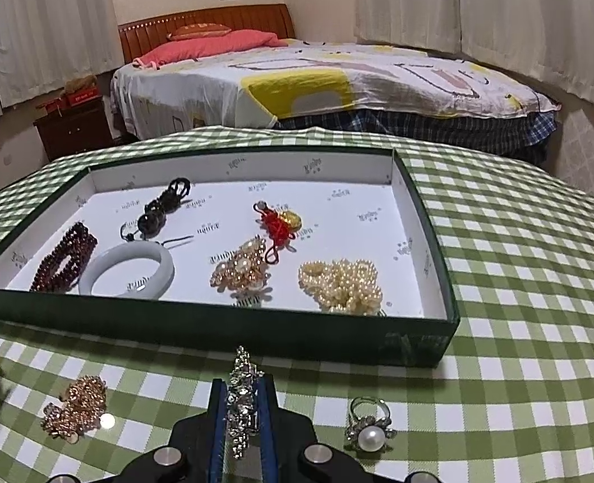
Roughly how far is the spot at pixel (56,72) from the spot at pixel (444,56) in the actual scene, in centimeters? Approx. 235.8 centimeters.
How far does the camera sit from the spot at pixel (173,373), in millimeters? Approx. 155 millimeters.
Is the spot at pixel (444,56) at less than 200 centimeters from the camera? Yes.
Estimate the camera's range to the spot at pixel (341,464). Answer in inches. Approx. 2.5 inches.
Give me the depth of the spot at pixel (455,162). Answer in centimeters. Approx. 36.9 centimeters.
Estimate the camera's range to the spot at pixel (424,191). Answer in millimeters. Approx. 316 millimeters.
